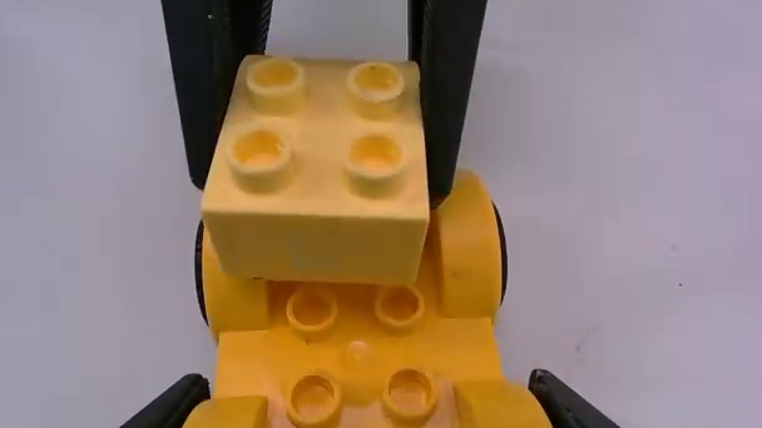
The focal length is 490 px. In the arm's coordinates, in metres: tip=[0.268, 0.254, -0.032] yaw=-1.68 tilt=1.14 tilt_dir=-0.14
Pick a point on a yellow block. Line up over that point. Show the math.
Yellow block: at (315, 195)
Where the gripper would land: (366, 401)
Gap right in the image ≈ -0.009 m
Gap up in the image ≈ 0.015 m
Image right, in the arm's axes = (cos(yaw), sin(yaw)) = (cos(-1.68), sin(-1.68)) = (-0.109, -0.994)
Image up, in the arm's axes = (-sin(yaw), cos(yaw)) = (0.994, -0.109)
Move = gap right · image right + gap up · image up = -0.009 · (-0.109, -0.994) + 0.015 · (0.994, -0.109) = (0.016, 0.007) m
Goal = tip + move = (0.268, 0.254) + (0.016, 0.007) = (0.284, 0.261) m
Distance to move = √(0.016² + 0.007²) = 0.017 m
Lined up before moving (within 0.02 m)? 0.017 < 0.02, so yes
